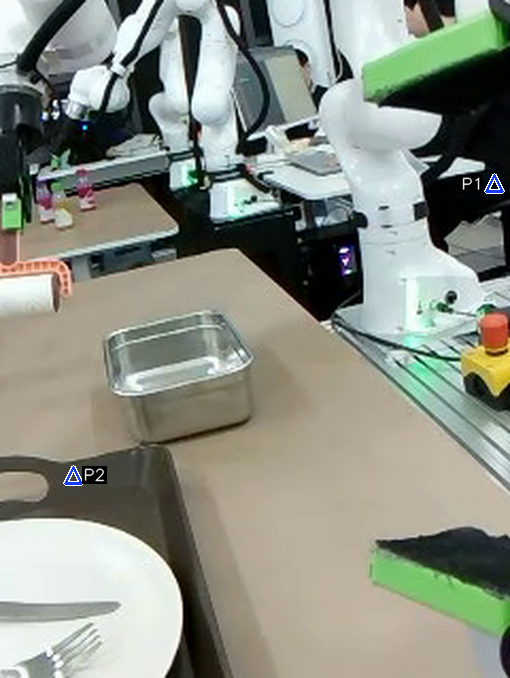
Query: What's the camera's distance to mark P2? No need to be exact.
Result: 585 mm
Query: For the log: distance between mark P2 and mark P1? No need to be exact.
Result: 2182 mm
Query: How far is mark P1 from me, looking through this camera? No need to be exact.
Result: 2456 mm
